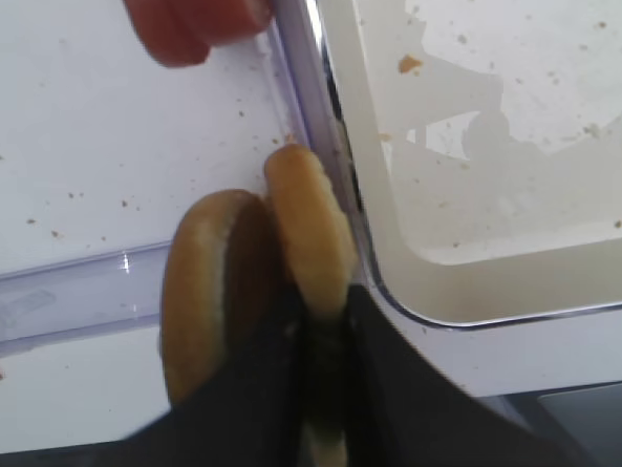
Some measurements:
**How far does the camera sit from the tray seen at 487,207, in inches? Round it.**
7 inches

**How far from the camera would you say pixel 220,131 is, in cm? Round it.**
18 centimetres

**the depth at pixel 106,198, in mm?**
192 millimetres

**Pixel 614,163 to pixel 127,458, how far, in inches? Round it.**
7 inches

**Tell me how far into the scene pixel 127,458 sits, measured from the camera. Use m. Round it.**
0.06 metres

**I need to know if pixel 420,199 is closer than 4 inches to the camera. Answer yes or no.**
no

